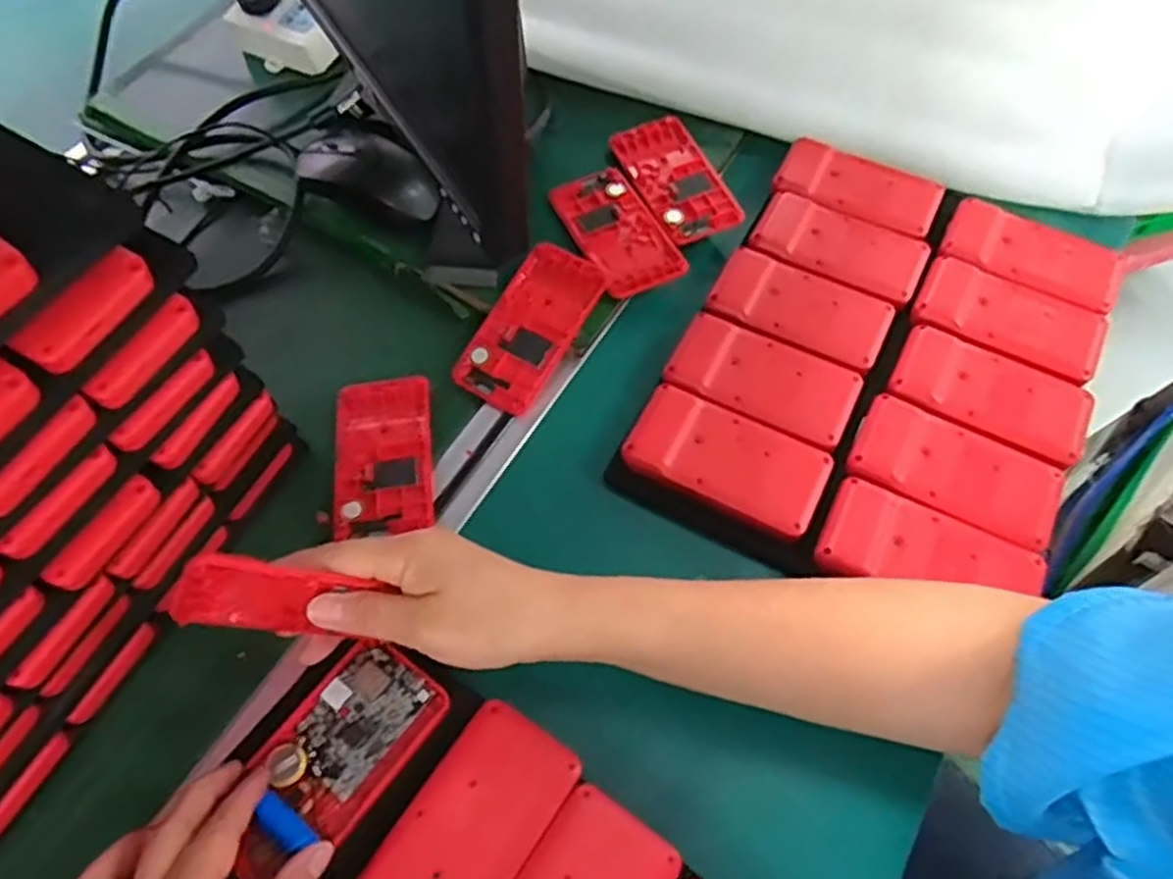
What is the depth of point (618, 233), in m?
0.561
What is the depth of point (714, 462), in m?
0.467
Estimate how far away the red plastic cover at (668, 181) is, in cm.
58.8
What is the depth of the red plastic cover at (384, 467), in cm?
49.9
